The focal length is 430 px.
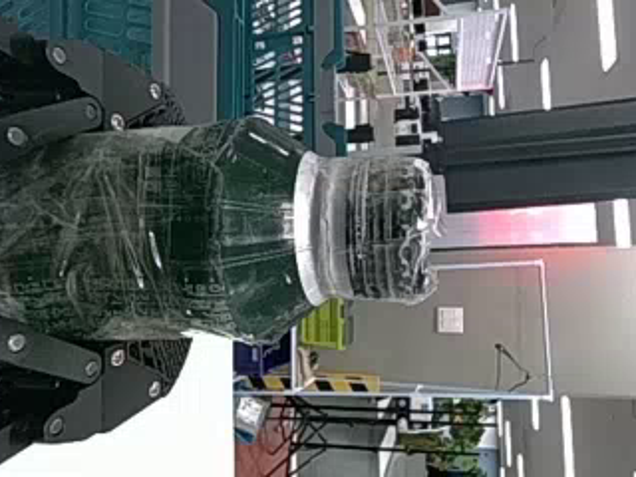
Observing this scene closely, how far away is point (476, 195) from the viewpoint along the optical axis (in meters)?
1.50

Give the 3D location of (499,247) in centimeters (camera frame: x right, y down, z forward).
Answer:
(91.6, 4.5, 210.6)

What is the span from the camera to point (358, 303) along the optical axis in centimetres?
227.5

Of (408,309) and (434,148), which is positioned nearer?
(434,148)

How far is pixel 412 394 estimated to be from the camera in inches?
78.82

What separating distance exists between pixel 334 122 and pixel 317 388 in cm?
184.5

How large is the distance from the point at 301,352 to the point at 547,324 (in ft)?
3.62

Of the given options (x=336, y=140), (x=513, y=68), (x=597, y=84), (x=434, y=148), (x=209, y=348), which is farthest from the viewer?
(x=513, y=68)

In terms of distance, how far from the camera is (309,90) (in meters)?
0.57

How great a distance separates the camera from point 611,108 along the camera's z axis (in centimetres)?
136.9

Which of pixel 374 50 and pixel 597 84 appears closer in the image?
pixel 374 50

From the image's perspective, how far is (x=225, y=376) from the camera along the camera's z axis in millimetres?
751

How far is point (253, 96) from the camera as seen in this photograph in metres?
0.60

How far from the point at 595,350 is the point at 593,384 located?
0.508 feet

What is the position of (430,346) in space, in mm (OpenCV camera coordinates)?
(566, 545, 2133)

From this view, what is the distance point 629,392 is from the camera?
1.84 metres

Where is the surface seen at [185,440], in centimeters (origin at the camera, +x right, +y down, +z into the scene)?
(-18.8, 28.9, 63.2)

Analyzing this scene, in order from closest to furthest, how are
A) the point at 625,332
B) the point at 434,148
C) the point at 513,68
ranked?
the point at 434,148, the point at 625,332, the point at 513,68

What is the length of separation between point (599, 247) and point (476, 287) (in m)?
0.60

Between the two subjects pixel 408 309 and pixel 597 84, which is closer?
pixel 408 309

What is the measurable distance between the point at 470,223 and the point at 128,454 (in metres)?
1.95

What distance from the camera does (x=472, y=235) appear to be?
2146 mm

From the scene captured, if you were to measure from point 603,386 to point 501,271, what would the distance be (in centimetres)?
68.4
